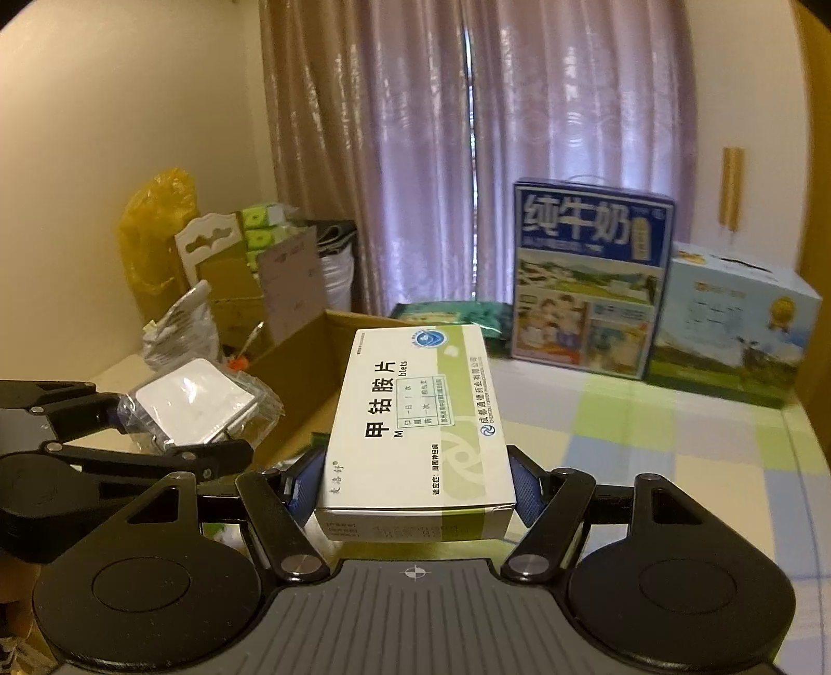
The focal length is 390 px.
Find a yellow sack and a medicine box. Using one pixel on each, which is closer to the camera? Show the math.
Yellow sack: at (162, 207), depth ≈ 112.5 cm
Medicine box: at (416, 455), depth ≈ 13.1 cm
Compare the depths: 13.1 < 112.5
Answer: medicine box
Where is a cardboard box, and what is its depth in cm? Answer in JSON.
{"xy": [592, 249], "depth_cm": 47.1}
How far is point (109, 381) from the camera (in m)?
1.15
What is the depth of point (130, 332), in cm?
128.9
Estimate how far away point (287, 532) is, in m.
0.07
